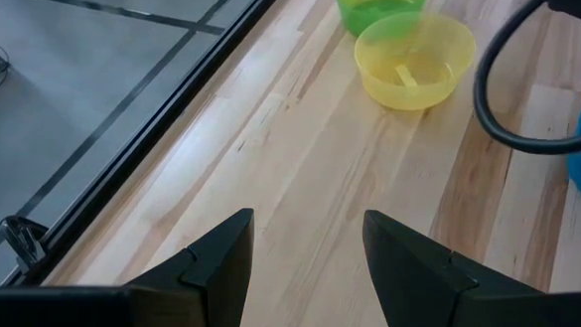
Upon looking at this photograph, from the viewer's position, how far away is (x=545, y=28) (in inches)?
14.58

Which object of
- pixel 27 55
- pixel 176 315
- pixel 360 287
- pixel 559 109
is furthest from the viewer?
pixel 27 55

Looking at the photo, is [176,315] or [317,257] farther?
[317,257]

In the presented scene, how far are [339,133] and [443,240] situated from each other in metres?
0.15

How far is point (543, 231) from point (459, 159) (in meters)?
0.09

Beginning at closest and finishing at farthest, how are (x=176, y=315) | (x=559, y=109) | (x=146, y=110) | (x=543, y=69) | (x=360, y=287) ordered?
(x=176, y=315) < (x=360, y=287) < (x=559, y=109) < (x=543, y=69) < (x=146, y=110)

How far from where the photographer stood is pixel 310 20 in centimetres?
46.7

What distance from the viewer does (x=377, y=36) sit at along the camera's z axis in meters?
0.37

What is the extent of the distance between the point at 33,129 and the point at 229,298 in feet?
7.80

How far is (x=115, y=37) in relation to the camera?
7.329ft

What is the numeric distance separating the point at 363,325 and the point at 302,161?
0.17m

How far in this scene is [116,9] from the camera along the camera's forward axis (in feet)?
8.05

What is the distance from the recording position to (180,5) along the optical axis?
2.28m

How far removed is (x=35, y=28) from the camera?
255.6 centimetres

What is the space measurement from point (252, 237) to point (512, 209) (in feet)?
0.88

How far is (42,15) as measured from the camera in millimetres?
2661

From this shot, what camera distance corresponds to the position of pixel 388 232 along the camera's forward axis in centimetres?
8.6

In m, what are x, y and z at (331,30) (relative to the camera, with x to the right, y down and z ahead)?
(0.056, -0.183, 0.447)

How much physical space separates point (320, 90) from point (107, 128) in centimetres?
171.4

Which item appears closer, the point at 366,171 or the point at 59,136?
the point at 366,171

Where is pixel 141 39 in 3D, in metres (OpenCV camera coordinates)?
(-1.003, -0.835, 2.150)

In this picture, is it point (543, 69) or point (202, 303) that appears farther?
point (543, 69)

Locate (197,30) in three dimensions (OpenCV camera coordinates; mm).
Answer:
(-600, -854, 2063)
